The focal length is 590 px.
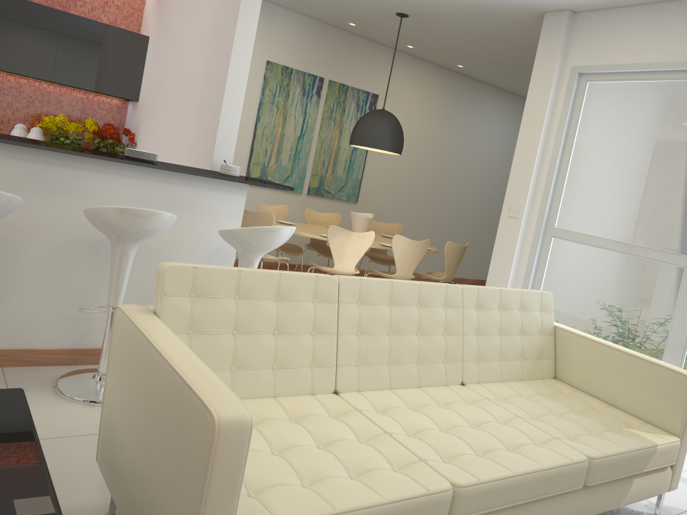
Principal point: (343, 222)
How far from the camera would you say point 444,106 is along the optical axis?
28.9 ft

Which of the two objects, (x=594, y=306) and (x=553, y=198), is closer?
(x=594, y=306)

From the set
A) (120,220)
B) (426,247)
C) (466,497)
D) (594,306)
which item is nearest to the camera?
(466,497)

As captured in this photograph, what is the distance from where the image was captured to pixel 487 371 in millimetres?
3097

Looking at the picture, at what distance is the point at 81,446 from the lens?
2.56 m

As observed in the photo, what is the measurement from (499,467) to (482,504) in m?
0.17

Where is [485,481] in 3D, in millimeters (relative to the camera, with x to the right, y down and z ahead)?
(483, 881, 2022)

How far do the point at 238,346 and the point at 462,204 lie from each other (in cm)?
751

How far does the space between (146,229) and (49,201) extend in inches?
25.4

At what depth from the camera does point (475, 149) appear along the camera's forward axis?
9338mm

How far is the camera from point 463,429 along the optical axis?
243 centimetres

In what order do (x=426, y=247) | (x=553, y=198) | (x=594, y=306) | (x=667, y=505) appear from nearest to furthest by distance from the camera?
(x=667, y=505), (x=594, y=306), (x=553, y=198), (x=426, y=247)

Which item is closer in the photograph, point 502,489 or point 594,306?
point 502,489

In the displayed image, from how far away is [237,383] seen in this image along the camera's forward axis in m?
2.26

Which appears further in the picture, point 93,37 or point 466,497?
point 93,37

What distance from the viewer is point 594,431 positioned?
9.00ft

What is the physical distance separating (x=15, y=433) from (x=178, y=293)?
0.66 meters

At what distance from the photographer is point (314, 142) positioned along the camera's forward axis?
766 cm

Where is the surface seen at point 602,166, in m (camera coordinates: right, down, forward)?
(2.18, -0.47, 5.01)

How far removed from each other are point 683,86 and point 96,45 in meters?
5.15

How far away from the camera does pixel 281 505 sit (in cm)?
164

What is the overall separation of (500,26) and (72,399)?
17.3 ft

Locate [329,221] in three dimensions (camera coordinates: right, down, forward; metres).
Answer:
(-0.17, -0.01, 7.24)
